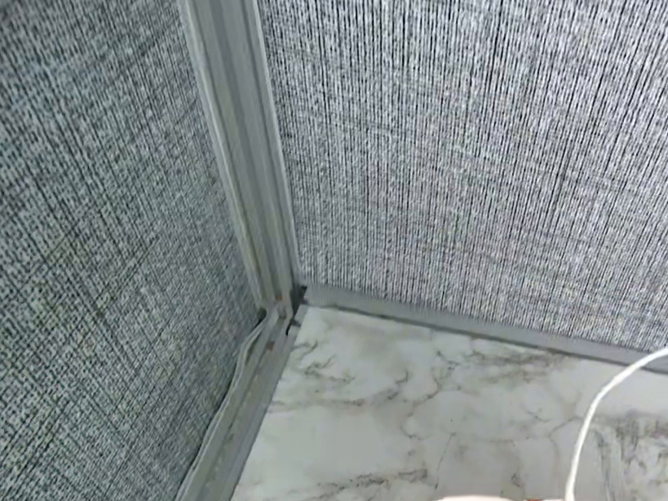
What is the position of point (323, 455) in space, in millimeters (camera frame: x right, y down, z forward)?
(-6, 175, 504)

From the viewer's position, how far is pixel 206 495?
1.756 feet

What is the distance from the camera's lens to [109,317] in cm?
42.6

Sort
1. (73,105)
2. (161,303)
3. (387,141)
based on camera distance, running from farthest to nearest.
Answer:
(387,141)
(161,303)
(73,105)

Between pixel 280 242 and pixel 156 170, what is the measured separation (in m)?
0.172

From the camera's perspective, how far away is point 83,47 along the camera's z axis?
1.205ft

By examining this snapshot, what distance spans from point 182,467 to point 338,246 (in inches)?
9.87

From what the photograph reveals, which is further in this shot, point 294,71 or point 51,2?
point 294,71

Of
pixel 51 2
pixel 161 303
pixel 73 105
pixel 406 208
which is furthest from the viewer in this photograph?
pixel 406 208

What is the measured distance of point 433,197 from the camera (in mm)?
536

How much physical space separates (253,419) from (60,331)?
0.685 feet

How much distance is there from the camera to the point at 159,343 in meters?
0.489

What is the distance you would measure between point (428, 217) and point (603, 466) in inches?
11.32

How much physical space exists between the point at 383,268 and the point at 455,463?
21.9 cm

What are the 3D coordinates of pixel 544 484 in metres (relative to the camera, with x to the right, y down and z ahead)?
(0.193, 0.204, 0.462)

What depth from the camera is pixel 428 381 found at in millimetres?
540

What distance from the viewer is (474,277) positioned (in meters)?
0.581

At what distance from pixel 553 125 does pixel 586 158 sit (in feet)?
0.141

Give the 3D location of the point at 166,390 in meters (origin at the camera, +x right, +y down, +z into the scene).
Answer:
(-0.132, 0.113, 0.509)

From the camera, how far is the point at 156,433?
503 millimetres

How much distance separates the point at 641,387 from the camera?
0.512m

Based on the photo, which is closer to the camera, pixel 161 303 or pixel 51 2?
pixel 51 2

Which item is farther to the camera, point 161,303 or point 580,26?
point 161,303
